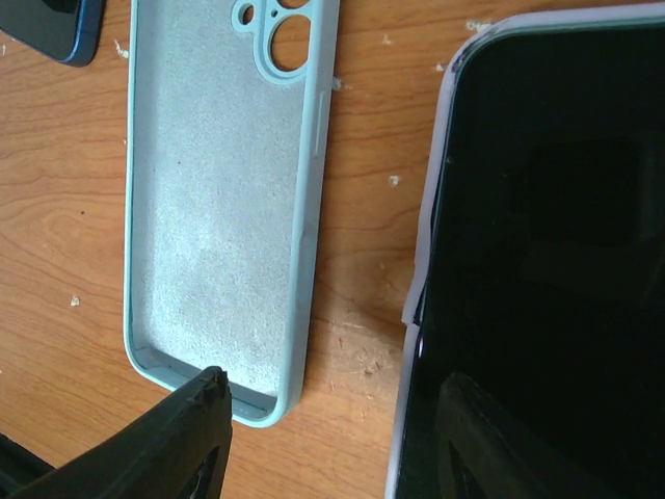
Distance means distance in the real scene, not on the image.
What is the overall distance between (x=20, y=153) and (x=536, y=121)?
0.751 ft

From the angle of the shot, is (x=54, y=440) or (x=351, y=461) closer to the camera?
(x=351, y=461)

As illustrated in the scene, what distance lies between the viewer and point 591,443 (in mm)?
85

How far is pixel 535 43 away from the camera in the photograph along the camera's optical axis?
0.081 metres

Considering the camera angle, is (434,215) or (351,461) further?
(351,461)

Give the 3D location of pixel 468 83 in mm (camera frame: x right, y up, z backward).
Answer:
(29, 35, -87)

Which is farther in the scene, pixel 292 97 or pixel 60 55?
pixel 60 55

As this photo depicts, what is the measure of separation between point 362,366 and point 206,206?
74 mm

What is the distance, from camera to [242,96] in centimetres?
12.8

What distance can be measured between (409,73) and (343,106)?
20mm

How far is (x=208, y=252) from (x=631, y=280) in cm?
11.9

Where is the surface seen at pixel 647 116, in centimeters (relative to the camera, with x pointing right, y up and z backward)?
(5.8, 2.4, -7.4)

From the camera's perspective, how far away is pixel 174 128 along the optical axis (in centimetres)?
14.3

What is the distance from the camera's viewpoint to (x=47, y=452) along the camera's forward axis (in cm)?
21.8

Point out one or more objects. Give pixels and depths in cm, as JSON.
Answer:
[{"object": "pale-blue silicone phone case", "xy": [223, 198], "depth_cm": 13.5}, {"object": "lilac-rimmed black phone", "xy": [540, 271], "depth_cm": 8.6}]

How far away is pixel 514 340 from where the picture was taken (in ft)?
0.296

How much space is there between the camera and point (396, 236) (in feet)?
0.368

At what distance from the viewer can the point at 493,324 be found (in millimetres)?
92
